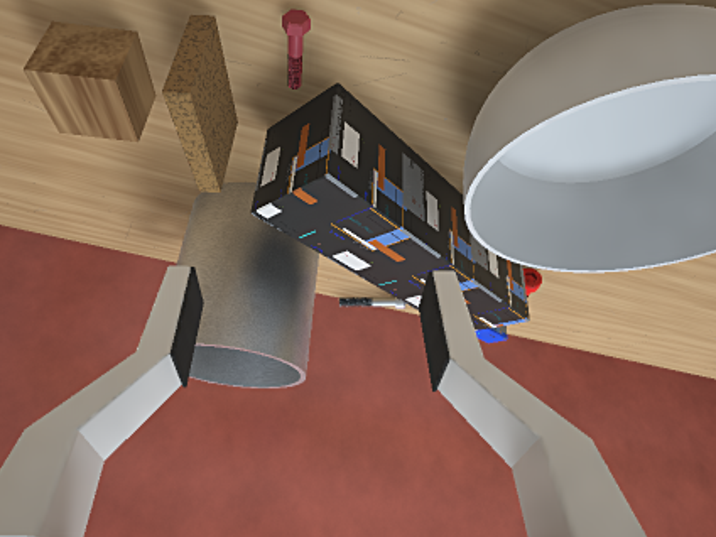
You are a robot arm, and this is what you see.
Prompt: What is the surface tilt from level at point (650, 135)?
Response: roughly 0 degrees

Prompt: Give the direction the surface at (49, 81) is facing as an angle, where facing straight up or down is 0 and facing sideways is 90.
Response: roughly 1 degree

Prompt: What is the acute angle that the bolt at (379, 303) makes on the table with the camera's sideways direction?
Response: roughly 10 degrees

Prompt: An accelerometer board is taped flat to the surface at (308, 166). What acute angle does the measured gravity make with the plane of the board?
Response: roughly 0 degrees

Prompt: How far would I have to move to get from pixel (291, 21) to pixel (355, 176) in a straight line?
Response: roughly 63 millimetres

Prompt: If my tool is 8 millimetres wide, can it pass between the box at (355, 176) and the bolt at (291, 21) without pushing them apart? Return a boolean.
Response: true

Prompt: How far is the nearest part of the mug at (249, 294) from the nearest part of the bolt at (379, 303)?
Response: roughly 77 millimetres

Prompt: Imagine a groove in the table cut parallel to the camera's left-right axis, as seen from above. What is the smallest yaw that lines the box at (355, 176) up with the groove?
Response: roughly 50 degrees

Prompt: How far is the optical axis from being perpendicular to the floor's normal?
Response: roughly 27 degrees

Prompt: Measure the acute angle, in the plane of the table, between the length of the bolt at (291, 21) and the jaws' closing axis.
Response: roughly 87 degrees

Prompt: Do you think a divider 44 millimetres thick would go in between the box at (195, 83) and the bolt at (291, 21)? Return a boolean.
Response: false

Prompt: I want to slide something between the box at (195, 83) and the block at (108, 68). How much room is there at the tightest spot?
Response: roughly 25 millimetres

